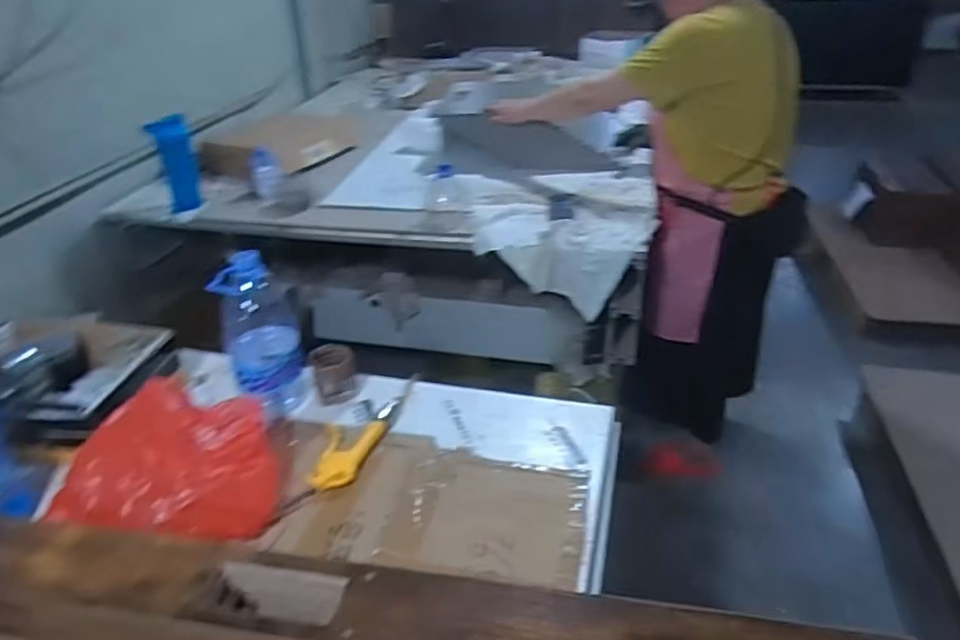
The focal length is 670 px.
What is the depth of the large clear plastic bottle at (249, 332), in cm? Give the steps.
Opposite edges: (236, 251), (285, 415)
True span ≈ 25.3 cm
Span in pixels = √((285 − 236)² + (415 − 251)²) = 171 px
Depth = focal length × true span ÷ span in pixels = 670 × 25.3 ÷ 171 = 99.1 cm
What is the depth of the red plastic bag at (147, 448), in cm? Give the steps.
Opposite edges: (49, 501), (280, 501)
True span ≈ 28.4 cm
Span in pixels = 280 − 49 = 231 px
Depth = focal length × true span ÷ span in pixels = 670 × 28.4 ÷ 231 = 82.4 cm
